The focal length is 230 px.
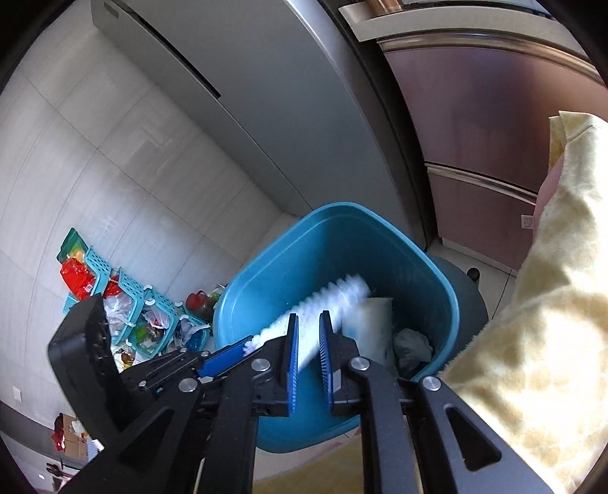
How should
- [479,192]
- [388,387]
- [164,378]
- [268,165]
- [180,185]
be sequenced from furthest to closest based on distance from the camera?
[180,185] > [268,165] > [479,192] > [164,378] > [388,387]

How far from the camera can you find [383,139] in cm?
43.6

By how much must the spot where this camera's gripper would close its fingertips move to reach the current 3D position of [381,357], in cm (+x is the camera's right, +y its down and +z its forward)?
(7.7, 6.1, 9.0)

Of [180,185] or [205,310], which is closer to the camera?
[180,185]

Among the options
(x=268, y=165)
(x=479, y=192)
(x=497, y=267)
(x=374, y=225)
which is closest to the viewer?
(x=374, y=225)

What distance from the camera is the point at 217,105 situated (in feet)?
2.12

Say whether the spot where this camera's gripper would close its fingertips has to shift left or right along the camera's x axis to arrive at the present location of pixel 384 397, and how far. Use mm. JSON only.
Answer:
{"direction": "right", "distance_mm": 23}

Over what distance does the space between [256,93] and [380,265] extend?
0.55 meters

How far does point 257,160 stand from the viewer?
2.960 ft

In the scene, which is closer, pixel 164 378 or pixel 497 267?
pixel 164 378

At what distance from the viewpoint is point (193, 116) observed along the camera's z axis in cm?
82.9

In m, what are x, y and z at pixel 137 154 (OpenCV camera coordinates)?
(-0.804, -0.524, 0.812)

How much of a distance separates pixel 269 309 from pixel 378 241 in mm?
157

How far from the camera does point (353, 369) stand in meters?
0.07

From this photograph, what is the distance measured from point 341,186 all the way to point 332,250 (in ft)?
1.59

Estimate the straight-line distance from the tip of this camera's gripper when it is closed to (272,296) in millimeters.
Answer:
155

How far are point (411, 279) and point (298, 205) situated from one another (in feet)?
3.21

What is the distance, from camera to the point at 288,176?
2.856 ft

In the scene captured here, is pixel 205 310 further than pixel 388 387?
Yes

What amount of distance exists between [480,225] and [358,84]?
470mm

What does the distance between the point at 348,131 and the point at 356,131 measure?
0.84 inches

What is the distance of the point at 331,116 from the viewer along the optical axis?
432mm

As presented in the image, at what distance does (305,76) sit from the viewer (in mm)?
355

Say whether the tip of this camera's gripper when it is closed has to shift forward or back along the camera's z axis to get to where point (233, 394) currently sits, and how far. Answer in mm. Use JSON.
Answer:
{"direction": "back", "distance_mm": 68}

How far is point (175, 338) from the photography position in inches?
40.25

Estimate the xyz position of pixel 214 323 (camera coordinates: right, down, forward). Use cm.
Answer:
(-9.4, 6.3, 22.3)

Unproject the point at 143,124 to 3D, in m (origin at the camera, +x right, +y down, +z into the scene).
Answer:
(-0.772, -0.664, 0.761)
